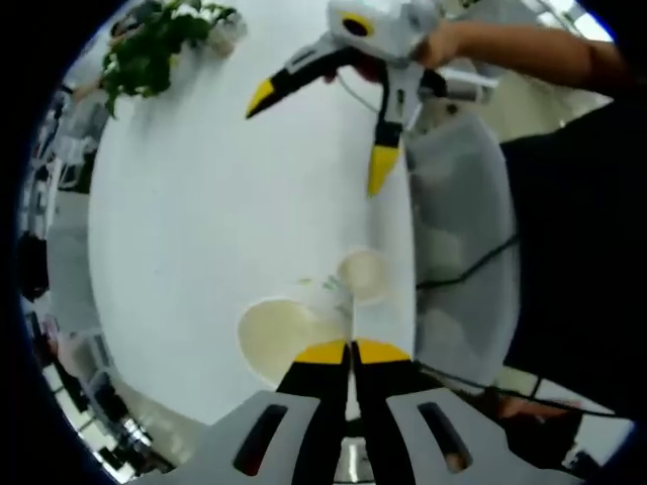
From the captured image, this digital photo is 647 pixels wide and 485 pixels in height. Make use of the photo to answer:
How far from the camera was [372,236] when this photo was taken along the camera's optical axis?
14.63 inches

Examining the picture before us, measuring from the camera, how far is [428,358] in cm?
36.3

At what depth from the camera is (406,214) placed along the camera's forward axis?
36.8 cm

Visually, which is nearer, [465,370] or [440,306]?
[465,370]

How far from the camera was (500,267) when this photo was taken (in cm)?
25.4

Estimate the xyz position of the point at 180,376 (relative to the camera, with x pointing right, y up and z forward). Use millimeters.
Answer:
(-470, -366, 396)

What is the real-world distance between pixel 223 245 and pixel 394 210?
0.330 metres

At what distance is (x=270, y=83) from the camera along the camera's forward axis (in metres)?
0.162

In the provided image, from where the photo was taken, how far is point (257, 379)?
0.391 m

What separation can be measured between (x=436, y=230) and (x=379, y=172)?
240 mm

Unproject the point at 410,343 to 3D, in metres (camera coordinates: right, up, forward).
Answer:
(0.131, -0.187, 0.383)

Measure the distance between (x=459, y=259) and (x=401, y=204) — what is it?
0.454ft

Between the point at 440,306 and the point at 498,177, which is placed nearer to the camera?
the point at 498,177

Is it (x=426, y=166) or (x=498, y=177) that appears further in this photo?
(x=426, y=166)

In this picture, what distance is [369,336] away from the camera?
0.383 metres

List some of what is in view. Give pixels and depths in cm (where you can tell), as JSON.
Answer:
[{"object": "green plant", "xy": [162, 45]}, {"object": "white desk", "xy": [202, 222], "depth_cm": 37.2}, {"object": "paper cup", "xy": [277, 334], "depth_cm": 10.2}]

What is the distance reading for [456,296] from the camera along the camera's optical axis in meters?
0.328

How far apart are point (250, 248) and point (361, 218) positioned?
0.692 feet
